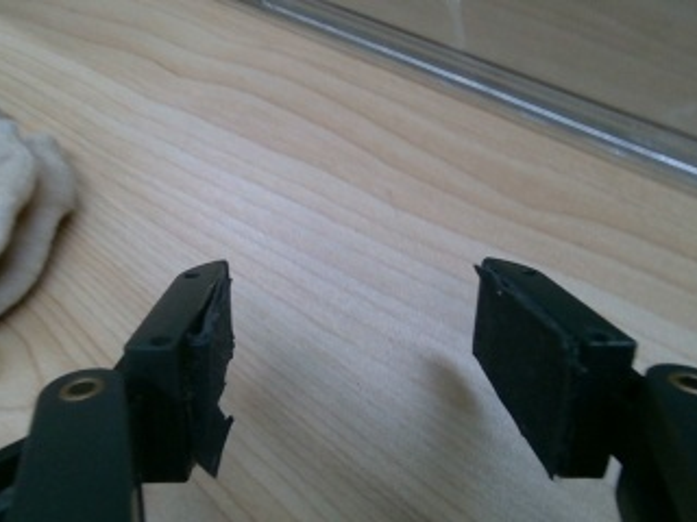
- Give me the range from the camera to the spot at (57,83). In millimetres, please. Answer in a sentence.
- The distance from the camera to the spot at (57,83) is 170mm.
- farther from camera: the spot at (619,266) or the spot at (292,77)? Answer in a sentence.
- Of the spot at (619,266) and the spot at (292,77), the camera is farther from the spot at (292,77).
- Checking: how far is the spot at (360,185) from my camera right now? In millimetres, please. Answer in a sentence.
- From where the picture was taken, the spot at (360,185) is about 148mm away.
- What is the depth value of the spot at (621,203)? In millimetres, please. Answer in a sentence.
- The range from the camera to the spot at (621,203) is 147mm.
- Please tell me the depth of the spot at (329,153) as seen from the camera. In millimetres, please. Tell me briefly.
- Measured from the camera, the spot at (329,153) is 155mm away.
